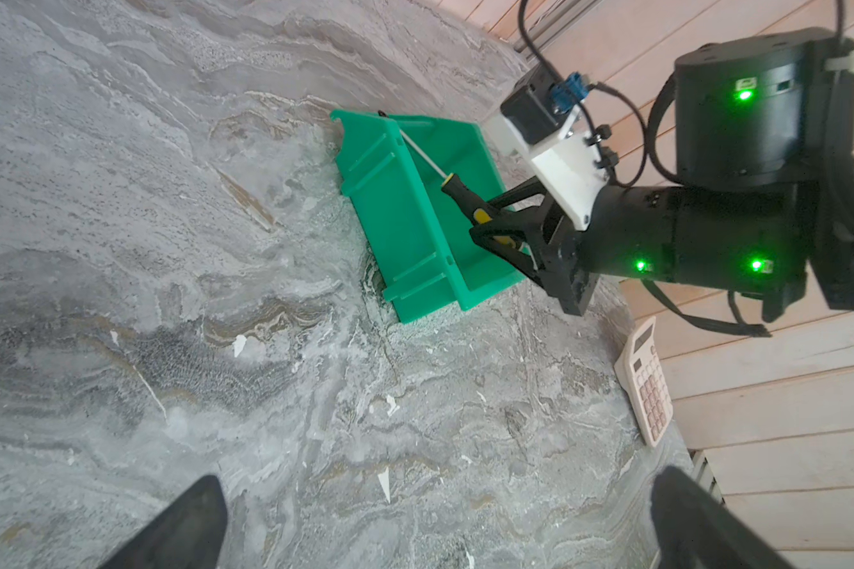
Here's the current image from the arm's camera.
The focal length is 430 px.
Input: In the direction the fingers point, how far is the green bin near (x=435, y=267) ahead of the jaws? Answer in a sentence.
Output: Ignoring sideways offset, the green bin is ahead of the fingertips along the tool axis by 211 millimeters.
